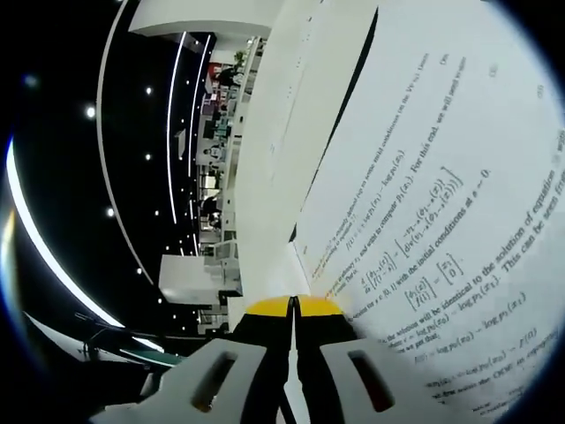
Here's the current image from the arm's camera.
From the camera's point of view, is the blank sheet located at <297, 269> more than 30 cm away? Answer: No
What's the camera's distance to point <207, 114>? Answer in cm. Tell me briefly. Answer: Looks like 397.0 cm.
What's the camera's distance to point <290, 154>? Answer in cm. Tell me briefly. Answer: Roughly 18.7 cm.
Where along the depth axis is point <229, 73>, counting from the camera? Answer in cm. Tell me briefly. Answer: Estimated at 289.1 cm.
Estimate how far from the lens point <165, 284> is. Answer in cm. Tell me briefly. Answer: Roughly 348.6 cm.
